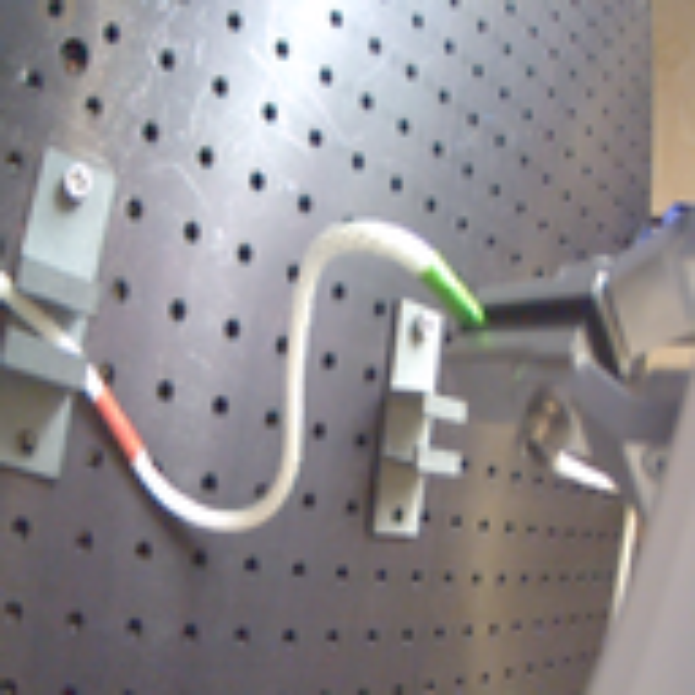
(1) What is the distance between the camera and the surface at <480, 268> in inches? Format: JSON
Solution: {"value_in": 12.6}
(2) Is distance camera to the surface at <290, 154> smaller than 23 inches? Format: JSON
Solution: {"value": true}
(3) Do you think the surface at <290, 643> or the surface at <637, 100> is closer to the camera? Format: JSON
Solution: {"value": "surface at <290, 643>"}
(4) Find the distance between the surface at <290, 643> and the fixture near <415, 415>. Give it in inches. Format: JSON
Solution: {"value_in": 4.0}
(5) Who is nearer to the camera, the surface at <393, 339> or the surface at <122, 513>? Format: JSON
Solution: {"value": "surface at <122, 513>"}
(6) Depth reading at the fixture near <415, 415> in inches? Format: JSON
Solution: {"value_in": 10.7}
(7) What is the true 3D distance from the surface at <111, 621> to the surface at <393, 339> in inches? Format: JSON
Solution: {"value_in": 6.4}
(8) what depth is the surface at <111, 621> at
Give it in inches. Format: JSON
Solution: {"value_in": 8.0}
